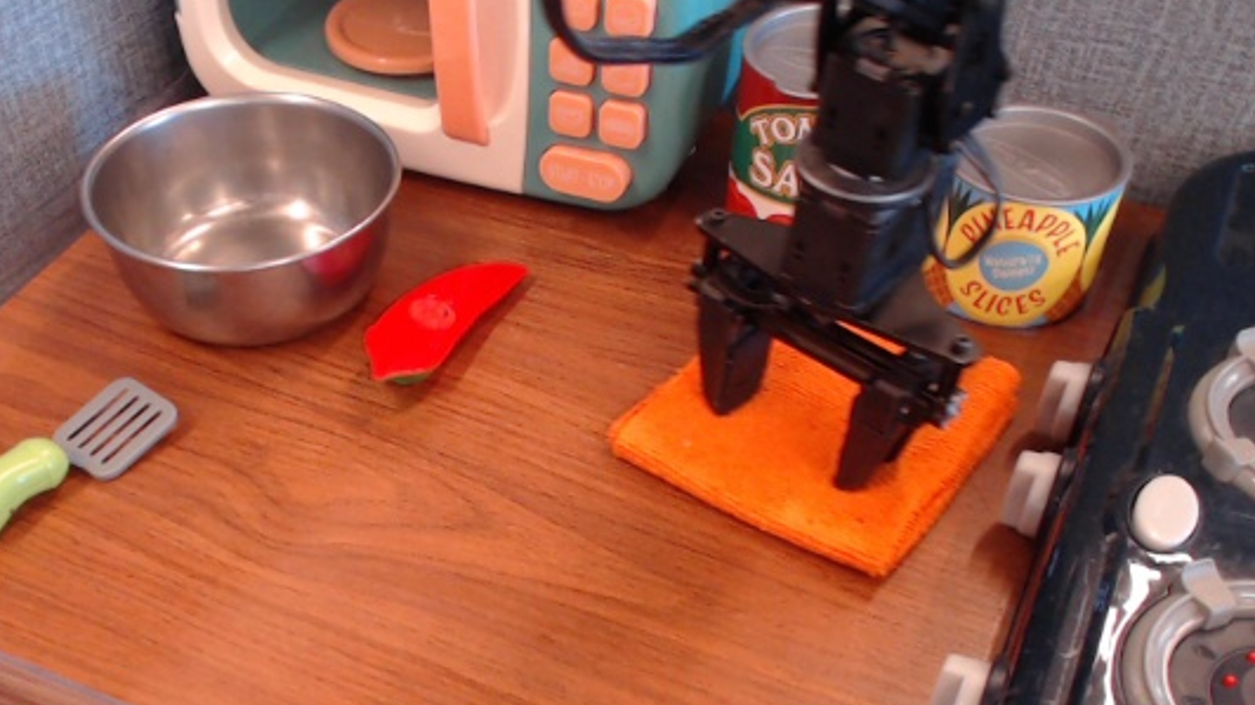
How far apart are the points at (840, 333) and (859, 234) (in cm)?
4.8
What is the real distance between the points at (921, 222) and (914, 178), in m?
0.031
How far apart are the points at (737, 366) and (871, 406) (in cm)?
6.6
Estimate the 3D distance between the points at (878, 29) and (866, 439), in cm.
12.7
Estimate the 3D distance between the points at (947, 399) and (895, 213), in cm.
6.2
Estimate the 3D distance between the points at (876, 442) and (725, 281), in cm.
7.2
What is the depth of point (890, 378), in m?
0.445
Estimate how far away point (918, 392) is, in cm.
44.7
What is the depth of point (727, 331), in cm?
48.4
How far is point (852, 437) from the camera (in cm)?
46.6
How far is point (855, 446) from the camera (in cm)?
46.8
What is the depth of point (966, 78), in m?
0.384
